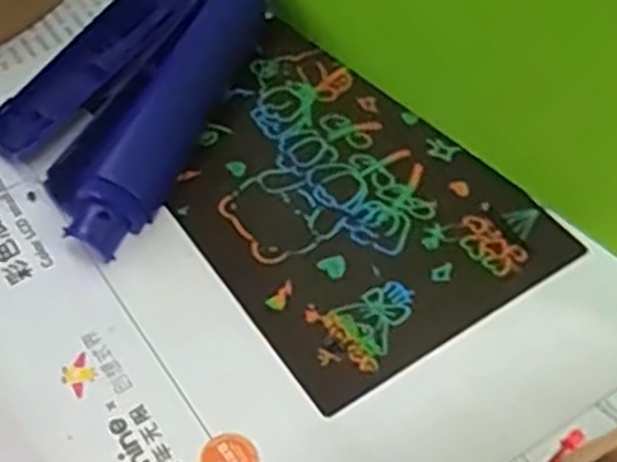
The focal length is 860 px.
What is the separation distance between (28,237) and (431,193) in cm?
19.2

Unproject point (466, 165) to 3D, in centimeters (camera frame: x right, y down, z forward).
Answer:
(7.5, -3.1, 42.4)

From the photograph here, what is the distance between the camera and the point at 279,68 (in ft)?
1.50

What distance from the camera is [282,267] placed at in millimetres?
389

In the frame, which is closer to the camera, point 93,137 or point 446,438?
point 446,438

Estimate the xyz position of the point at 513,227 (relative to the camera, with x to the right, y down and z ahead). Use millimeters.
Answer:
(92, -1, 403)

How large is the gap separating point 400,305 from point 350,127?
103 mm

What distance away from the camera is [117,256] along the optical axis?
388mm

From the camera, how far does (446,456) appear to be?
0.34 m

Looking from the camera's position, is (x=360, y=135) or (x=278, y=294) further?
(x=360, y=135)

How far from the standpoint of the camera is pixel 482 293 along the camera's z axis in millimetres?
385

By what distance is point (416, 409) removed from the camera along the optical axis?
0.35 meters

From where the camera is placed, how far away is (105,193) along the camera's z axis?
387mm

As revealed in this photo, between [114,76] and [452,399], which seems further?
[114,76]

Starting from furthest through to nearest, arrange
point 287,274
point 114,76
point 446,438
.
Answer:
point 114,76, point 287,274, point 446,438

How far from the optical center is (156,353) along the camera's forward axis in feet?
1.20

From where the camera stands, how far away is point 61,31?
464 mm

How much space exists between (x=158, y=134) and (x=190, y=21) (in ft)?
0.22

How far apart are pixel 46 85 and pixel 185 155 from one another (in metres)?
0.08

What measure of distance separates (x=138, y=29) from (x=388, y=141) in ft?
0.48

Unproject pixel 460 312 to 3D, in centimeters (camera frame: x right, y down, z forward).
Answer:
(6.5, 3.6, 37.9)

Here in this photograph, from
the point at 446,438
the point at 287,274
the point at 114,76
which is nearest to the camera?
the point at 446,438

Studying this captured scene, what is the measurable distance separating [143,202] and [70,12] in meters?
0.15
